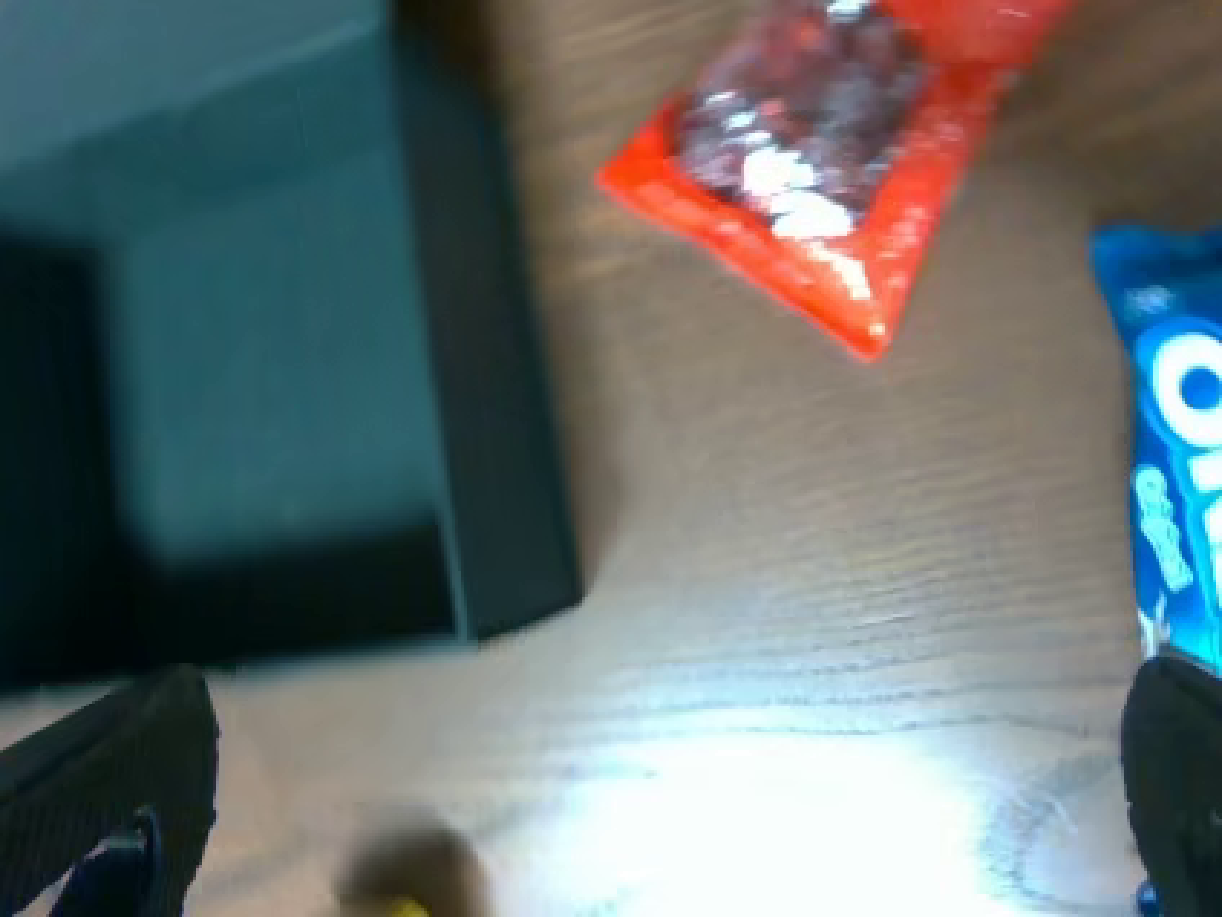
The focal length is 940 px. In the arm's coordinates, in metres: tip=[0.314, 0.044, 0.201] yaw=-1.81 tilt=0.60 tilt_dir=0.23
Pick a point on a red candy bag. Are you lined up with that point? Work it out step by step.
Red candy bag: pixel (799, 157)
Where the gripper would land if lowered vertically: (853, 567)
Offset right in the image ≈ -0.011 m
Offset up in the image ≈ 0.124 m
Image right, in the arm's axes = (cos(yaw), sin(yaw)) = (cos(-1.81), sin(-1.81)) = (-0.237, -0.972)
Image up, in the arm's axes = (-sin(yaw), cos(yaw)) = (0.972, -0.237)
Move = offset right × image right + offset up × image up = -0.011 × (-0.237, -0.972) + 0.124 × (0.972, -0.237) = (0.123, -0.019) m
Target = tip + move = (0.314, 0.044) + (0.123, -0.019) = (0.437, 0.025) m
Length of the move = √(0.123² + (-0.019)²) = 0.124 m
Lined up (within 0.02 m)? 0.124 ≥ 0.02, so no
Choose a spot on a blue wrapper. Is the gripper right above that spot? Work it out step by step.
Blue wrapper: pixel (1211, 295)
Where the gripper would land if lowered vertically: (853, 567)
Offset right in the image ≈ 0.097 m
Offset up in the image ≈ 0.075 m
Image right, in the arm's axes = (cos(yaw), sin(yaw)) = (cos(-1.81), sin(-1.81)) = (-0.237, -0.972)
Image up, in the arm's axes = (-sin(yaw), cos(yaw)) = (0.972, -0.237)
Move = offset right × image right + offset up × image up = 0.097 × (-0.237, -0.972) + 0.075 × (0.972, -0.237) = (0.050, -0.112) m
Target = tip + move = (0.314, 0.044) + (0.050, -0.112) = (0.364, -0.068) m
Length of the move = √(0.050² + (-0.112)²) = 0.123 m
Lined up (within 0.02 m)? 0.123 ≥ 0.02, so no
